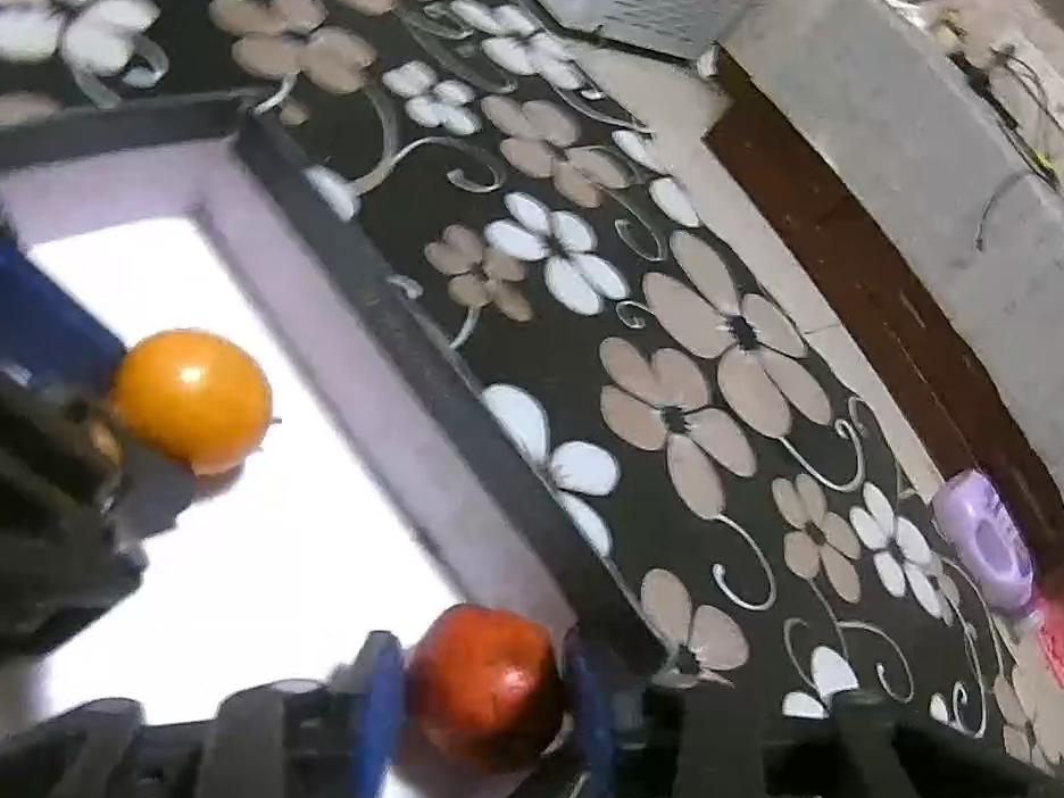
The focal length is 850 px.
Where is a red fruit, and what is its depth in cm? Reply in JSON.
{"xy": [485, 692], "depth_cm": 13.2}
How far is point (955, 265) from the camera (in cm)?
136.1
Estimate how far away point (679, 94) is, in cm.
181.7
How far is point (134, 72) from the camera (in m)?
0.247
